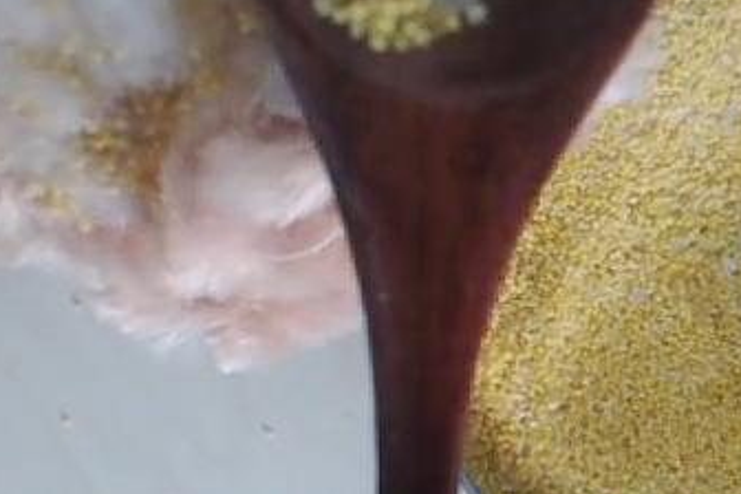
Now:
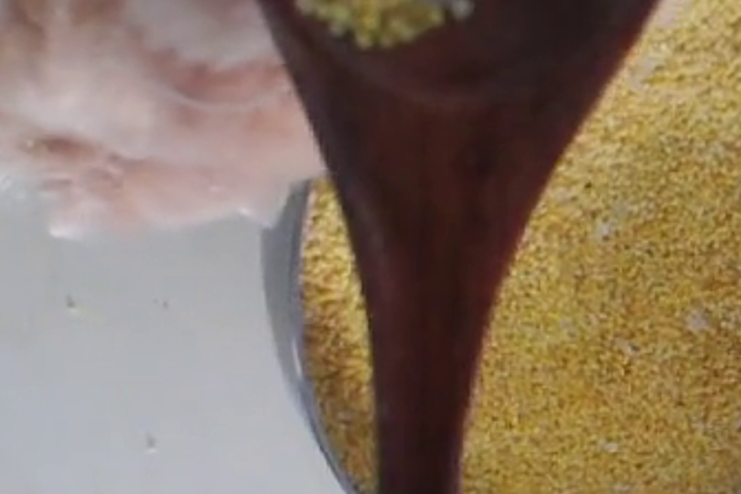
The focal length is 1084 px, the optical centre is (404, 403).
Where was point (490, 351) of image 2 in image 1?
[640, 401]
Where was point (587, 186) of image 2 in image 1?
[704, 229]
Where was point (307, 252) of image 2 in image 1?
hidden
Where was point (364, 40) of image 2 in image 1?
moved
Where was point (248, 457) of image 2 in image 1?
out of view
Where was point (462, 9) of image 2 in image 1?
moved
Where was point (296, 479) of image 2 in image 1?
out of view
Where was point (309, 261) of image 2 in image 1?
hidden
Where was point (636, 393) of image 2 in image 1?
out of view
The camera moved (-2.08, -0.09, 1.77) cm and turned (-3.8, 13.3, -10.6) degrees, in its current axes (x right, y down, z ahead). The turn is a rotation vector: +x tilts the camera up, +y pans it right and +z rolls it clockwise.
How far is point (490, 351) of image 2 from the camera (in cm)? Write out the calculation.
Match in image 1: (640, 401)
Lens distortion: small
With the camera's turn undone = (640, 401) rotated by (3.8, -13.3, 10.6) degrees = (389, 350)
Shift in x = 389 - 490 = -101 px
Pixels from centre = 389 - 404 = -15 px
Depth = (focal length * move right - pixels from centre * move ahead) / shift = (1084 * (-2.08) - (-15) * 1.77) / (-101) = (-2254.72 - (-26.55)) / (-101) = -2228.17 / (-101) = 22.1 cm
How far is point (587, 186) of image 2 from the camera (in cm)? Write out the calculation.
Match in image 1: (704, 229)
Lens distortion: small
With the camera's turn undone = (704, 229) rotated by (3.8, -13.3, 10.6) degrees = (481, 197)
Shift in x = 481 - 587 = -106 px
Pixels from centre = 481 - 404 = 77 px
Depth = (focal length * move right - pixels from centre * move ahead) / shift = (1084 * (-2.08) - 77 * 1.77) / (-106) = (-2254.72 - 136.29) / (-106) = -2391.01 / (-106) = 22.6 cm
